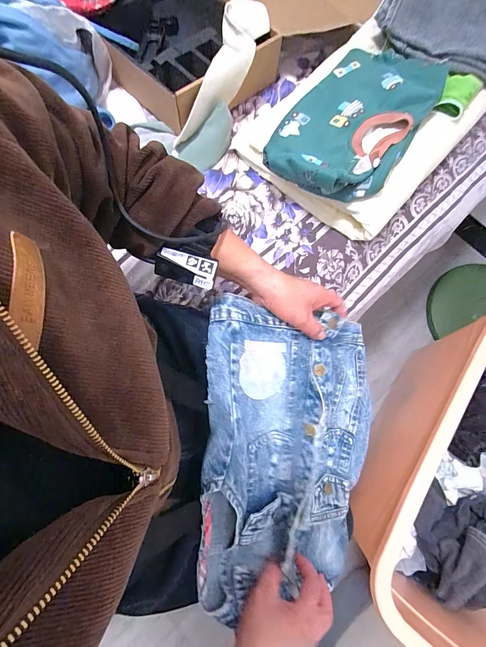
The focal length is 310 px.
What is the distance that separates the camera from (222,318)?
37.8cm

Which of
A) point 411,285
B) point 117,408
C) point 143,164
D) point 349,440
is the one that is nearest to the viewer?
point 117,408

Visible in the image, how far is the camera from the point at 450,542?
0.751m

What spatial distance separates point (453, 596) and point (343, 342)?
0.710 m

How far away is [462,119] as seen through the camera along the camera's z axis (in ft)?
1.791

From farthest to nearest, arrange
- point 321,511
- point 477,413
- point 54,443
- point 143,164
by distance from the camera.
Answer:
point 477,413
point 321,511
point 143,164
point 54,443

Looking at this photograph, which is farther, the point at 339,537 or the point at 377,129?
the point at 377,129

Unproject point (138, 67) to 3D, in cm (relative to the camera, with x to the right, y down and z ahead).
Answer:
(-18.2, -44.7, 53.9)

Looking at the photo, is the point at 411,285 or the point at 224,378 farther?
the point at 411,285

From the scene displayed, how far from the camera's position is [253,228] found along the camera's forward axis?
22.42 inches

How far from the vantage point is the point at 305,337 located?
432mm

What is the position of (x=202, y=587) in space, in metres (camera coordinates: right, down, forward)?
(-0.046, 0.304, 0.355)

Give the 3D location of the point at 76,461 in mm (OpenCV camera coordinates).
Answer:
(-93, 77, 173)

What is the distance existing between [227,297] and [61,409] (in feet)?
0.822

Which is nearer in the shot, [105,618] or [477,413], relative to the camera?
[105,618]

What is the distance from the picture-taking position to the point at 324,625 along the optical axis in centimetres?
35.5

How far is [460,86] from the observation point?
538 millimetres

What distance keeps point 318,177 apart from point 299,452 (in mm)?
399

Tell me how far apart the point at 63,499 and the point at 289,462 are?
0.317m

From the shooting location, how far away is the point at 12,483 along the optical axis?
0.150 metres

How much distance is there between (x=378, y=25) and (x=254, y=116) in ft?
0.912

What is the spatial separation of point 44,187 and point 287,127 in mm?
460

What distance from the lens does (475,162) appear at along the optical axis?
0.598 meters
